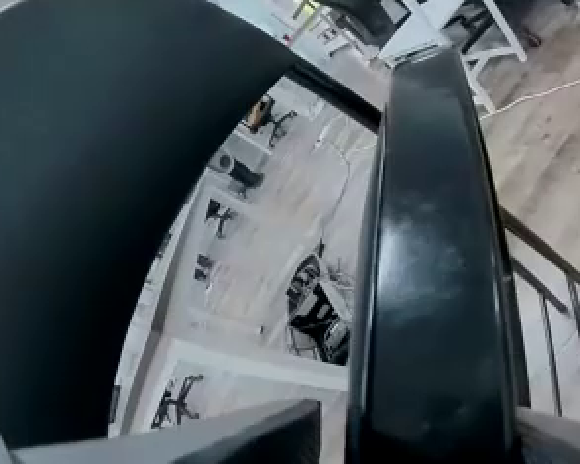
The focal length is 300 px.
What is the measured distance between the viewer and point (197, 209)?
1232mm

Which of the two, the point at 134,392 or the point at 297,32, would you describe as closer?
the point at 134,392

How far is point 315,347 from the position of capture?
1328 millimetres

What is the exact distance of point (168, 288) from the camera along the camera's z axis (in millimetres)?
712

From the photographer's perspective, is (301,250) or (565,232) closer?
(565,232)

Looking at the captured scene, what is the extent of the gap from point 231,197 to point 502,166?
133.5cm

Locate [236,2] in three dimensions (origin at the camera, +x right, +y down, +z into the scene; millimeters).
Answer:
(-1129, -3784, 4593)

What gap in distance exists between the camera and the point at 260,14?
4.712 m

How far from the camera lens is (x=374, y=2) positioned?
4.572ft

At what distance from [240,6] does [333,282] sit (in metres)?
5.307

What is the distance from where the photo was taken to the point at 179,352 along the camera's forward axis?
616mm

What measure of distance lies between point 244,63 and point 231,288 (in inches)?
127.04

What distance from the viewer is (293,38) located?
116.70 inches

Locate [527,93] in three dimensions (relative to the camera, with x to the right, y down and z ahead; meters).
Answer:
(0.918, -0.615, 0.899)

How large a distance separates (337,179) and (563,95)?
1.504m

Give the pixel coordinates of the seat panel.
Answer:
(431, 286)

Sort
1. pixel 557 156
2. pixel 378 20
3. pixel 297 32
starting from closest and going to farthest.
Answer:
1. pixel 557 156
2. pixel 378 20
3. pixel 297 32

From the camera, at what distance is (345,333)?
1.146 meters
